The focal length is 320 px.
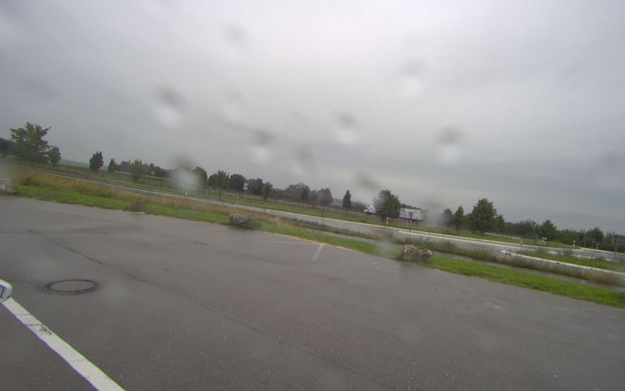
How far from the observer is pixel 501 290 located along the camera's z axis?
23.8 feet

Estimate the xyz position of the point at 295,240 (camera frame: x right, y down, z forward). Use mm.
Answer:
(-612, 1184, 10841)

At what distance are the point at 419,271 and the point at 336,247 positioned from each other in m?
3.00

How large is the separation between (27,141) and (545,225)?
108065 millimetres

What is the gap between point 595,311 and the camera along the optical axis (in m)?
6.38

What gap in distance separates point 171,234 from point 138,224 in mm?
1788

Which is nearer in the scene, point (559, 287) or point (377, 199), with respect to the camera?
point (559, 287)

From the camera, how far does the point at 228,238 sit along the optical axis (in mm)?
9524

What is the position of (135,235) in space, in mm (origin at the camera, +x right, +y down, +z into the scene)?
(-4739, 786, 8515)

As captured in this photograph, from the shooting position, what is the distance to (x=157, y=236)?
8664mm

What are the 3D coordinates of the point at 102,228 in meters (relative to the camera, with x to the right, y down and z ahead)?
(-5.72, 0.65, 8.70)

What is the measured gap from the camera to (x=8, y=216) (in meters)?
8.71

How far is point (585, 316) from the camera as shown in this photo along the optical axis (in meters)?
5.88

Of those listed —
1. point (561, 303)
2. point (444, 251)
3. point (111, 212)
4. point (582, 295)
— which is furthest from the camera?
point (444, 251)

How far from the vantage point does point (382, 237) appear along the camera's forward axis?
2392 centimetres

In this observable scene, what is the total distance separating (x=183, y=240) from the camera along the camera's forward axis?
8.53 meters

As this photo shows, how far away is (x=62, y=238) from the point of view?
23.1 ft

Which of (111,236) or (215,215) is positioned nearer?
(111,236)

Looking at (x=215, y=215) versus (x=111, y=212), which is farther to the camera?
(x=215, y=215)

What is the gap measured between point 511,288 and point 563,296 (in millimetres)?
1114

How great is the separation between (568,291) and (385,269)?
14.7 ft

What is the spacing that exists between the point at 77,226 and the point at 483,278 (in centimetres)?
1087

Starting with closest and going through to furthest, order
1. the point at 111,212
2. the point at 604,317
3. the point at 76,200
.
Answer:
1. the point at 604,317
2. the point at 111,212
3. the point at 76,200
